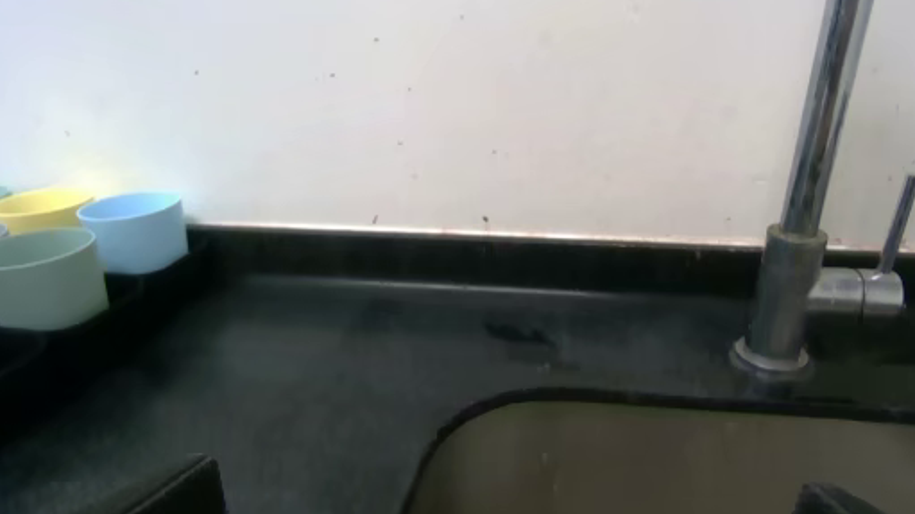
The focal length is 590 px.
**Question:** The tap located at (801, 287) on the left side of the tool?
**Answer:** No

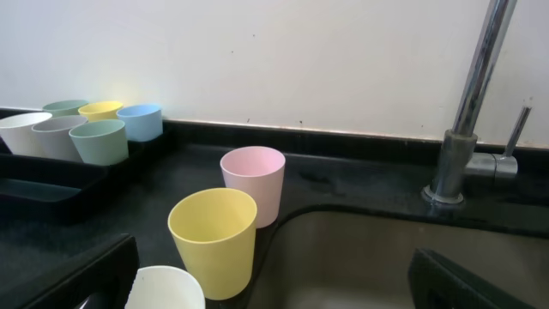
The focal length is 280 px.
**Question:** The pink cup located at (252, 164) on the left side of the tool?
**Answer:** Yes

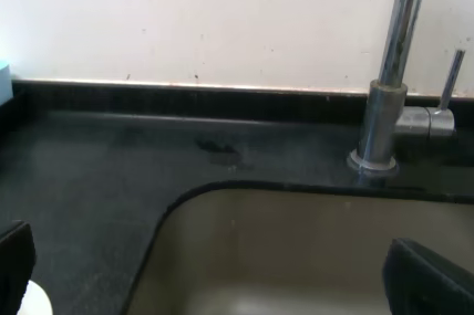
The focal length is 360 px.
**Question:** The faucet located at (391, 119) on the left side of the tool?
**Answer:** No

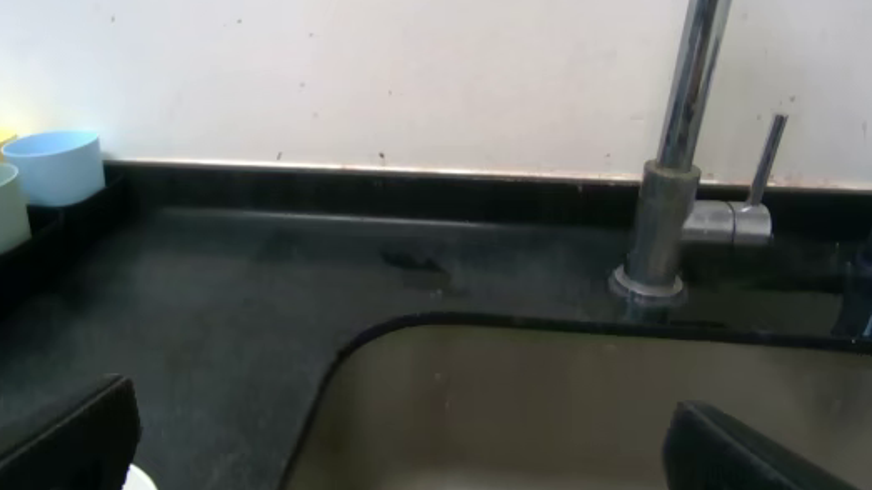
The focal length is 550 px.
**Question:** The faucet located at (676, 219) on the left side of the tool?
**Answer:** No

